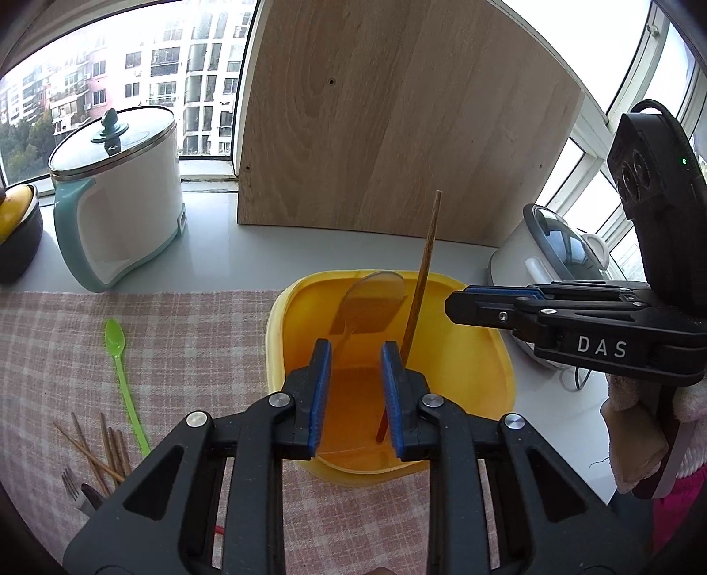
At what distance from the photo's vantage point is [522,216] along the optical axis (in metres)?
0.49

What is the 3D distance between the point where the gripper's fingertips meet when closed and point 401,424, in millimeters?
62

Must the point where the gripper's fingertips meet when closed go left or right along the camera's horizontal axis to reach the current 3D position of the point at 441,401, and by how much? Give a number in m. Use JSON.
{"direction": "right", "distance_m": 0.027}

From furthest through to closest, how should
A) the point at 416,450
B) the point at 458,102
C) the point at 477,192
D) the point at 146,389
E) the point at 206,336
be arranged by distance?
1. the point at 477,192
2. the point at 458,102
3. the point at 206,336
4. the point at 146,389
5. the point at 416,450

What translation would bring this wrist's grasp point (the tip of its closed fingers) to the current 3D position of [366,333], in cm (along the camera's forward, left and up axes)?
(9.1, -1.0, -1.0)

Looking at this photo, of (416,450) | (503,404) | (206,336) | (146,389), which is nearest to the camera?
(416,450)

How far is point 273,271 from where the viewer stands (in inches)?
12.52

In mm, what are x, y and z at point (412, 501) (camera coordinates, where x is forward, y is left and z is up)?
(192, -55, -212)

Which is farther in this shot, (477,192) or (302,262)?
(477,192)

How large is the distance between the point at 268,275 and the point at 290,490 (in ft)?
0.77

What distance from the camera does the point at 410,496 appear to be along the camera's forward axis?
0.20 m

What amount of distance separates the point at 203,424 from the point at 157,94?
46.5 cm

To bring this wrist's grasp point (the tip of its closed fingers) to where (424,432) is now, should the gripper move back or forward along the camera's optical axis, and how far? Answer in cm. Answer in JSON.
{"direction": "back", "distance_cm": 6.3}

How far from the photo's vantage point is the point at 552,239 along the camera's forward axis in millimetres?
357

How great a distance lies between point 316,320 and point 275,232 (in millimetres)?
216

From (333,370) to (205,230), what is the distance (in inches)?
9.66

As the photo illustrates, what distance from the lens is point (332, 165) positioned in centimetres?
32.6

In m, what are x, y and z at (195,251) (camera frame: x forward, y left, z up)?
(0.298, 0.198, 0.035)

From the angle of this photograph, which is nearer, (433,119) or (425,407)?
(425,407)

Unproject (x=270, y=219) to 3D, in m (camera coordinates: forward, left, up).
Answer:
(0.356, 0.116, 0.082)

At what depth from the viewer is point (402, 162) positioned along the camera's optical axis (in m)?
0.35

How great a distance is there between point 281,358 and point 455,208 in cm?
40.2

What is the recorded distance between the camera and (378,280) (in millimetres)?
172

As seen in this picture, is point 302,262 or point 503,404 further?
point 302,262

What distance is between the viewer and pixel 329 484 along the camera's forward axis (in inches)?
7.44

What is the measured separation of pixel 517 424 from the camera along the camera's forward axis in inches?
2.39

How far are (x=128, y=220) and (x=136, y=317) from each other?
0.10 m
